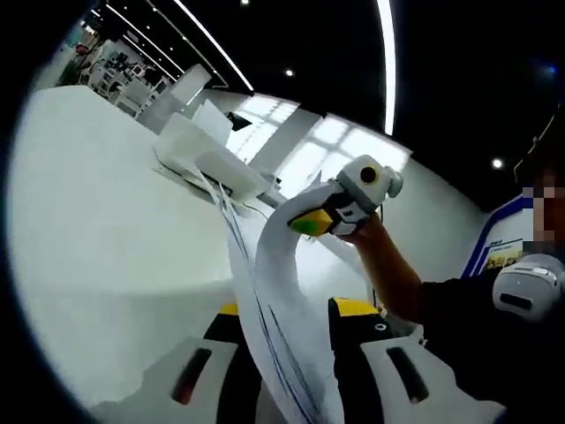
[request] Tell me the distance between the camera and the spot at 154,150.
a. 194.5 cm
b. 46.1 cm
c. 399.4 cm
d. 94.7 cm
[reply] b
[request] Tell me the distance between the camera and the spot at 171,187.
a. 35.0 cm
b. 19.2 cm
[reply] a
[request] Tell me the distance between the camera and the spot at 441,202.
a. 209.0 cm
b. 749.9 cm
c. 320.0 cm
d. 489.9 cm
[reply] a
